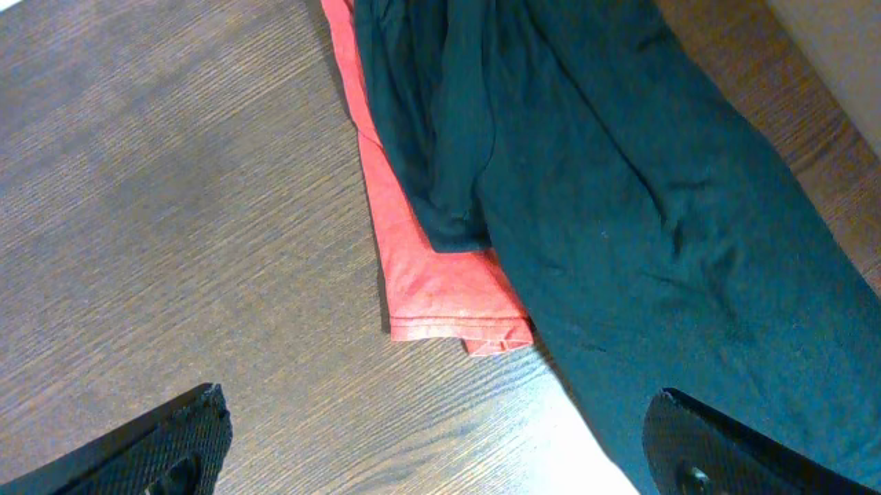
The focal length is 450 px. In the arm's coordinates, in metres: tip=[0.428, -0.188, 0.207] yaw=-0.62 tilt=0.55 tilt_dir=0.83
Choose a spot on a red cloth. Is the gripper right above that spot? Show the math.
Red cloth: at (450, 297)
Where the gripper would land: (414, 334)
Error right in the picture ≈ 0.024 m
Error up in the picture ≈ 0.025 m
Picture right, in the arm's axes = (cos(yaw), sin(yaw)) = (cos(-0.62), sin(-0.62)) = (0.814, -0.581)
Picture up, in the arm's axes = (-sin(yaw), cos(yaw)) = (0.581, 0.814)
Move = error right × picture right + error up × picture up = 0.024 × (0.814, -0.581) + 0.025 × (0.581, 0.814) = (0.034, 0.006) m
Goal = tip + move = (0.428, -0.188) + (0.034, 0.006) = (0.462, -0.182) m
Length of the move = √(0.034² + 0.006²) = 0.035 m
Lined up (within 0.02 m)? 0.035 ≥ 0.02, so no
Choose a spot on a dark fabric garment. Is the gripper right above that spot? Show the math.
Dark fabric garment: at (576, 153)
Where the gripper would land: (414, 334)
Error right in the picture ≈ 0.101 m
Error up in the picture ≈ 0.118 m
Picture right, in the arm's axes = (cos(yaw), sin(yaw)) = (cos(-0.62), sin(-0.62)) = (0.814, -0.581)
Picture up, in the arm's axes = (-sin(yaw), cos(yaw)) = (0.581, 0.814)
Move = error right × picture right + error up × picture up = 0.101 × (0.814, -0.581) + 0.118 × (0.581, 0.814) = (0.151, 0.037) m
Goal = tip + move = (0.428, -0.188) + (0.151, 0.037) = (0.579, -0.151) m
Length of the move = √(0.151² + 0.037²) = 0.155 m
Lined up (within 0.02 m)? 0.155 ≥ 0.02, so no
